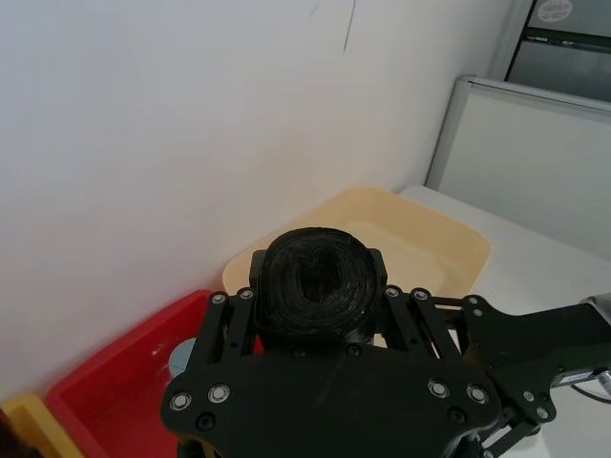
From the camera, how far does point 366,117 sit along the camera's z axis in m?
0.578

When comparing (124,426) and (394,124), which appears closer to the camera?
(124,426)

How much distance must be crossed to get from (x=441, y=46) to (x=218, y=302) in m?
0.678

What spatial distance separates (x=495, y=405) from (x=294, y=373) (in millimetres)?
56

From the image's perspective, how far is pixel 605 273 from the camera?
678 millimetres

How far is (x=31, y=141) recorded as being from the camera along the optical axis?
0.809ft

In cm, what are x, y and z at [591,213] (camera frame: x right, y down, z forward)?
(56.2, -3.3, 72.8)

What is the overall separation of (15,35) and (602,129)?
0.838m

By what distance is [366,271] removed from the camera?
0.151m

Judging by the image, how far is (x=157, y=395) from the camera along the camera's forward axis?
0.397m

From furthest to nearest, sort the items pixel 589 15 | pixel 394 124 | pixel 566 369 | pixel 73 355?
pixel 589 15 > pixel 394 124 > pixel 73 355 > pixel 566 369

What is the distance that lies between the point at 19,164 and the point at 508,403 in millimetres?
342

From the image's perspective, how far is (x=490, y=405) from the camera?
101 millimetres

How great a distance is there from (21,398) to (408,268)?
52.8 cm

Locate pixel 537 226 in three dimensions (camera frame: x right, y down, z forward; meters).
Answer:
(0.497, -0.007, 0.793)

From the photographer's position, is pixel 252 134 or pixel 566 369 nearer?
pixel 566 369

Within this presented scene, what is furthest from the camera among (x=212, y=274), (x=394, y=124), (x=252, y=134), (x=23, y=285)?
(x=394, y=124)

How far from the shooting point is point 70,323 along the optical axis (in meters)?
0.327

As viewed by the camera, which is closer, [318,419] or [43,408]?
[318,419]

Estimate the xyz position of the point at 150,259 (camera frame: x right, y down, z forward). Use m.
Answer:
(-0.153, 0.029, 0.373)

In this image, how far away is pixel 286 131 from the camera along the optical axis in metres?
0.454

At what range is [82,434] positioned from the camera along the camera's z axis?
30.3cm

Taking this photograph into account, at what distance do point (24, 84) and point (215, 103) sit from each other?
155 millimetres
